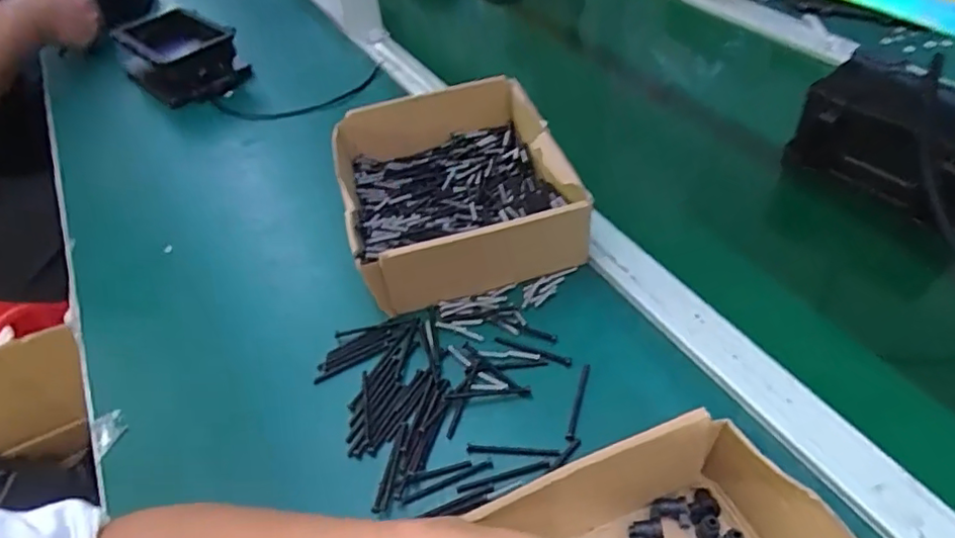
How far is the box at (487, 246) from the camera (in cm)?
55.1
